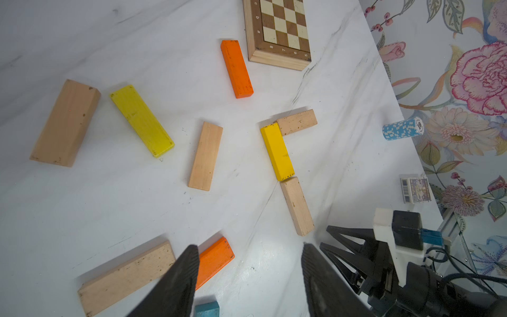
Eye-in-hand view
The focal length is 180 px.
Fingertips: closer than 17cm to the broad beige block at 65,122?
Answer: no
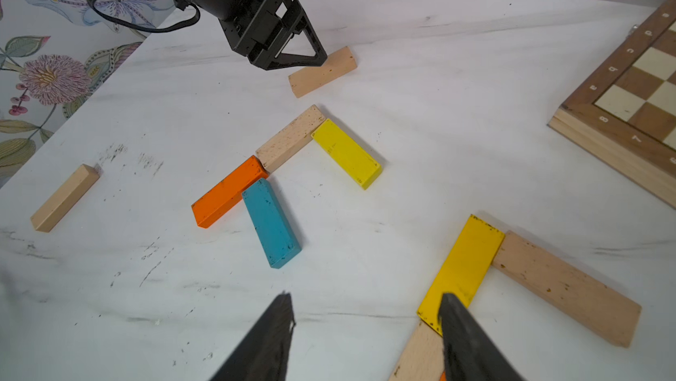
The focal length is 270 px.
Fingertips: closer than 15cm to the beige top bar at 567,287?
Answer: no
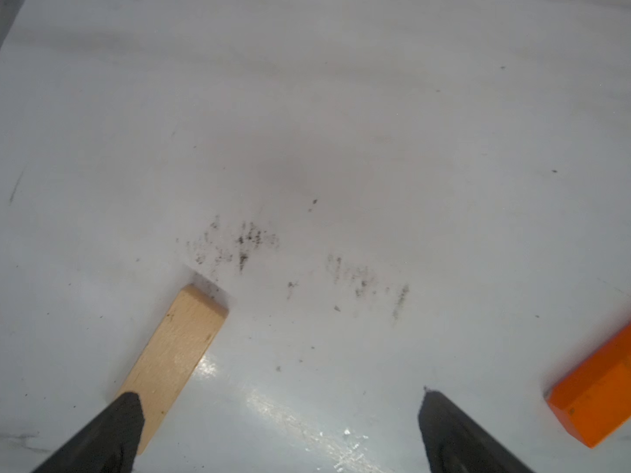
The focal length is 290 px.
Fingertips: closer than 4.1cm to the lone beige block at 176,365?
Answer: no
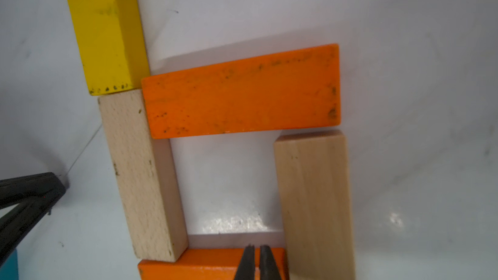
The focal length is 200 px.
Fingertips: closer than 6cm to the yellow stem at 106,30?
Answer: no
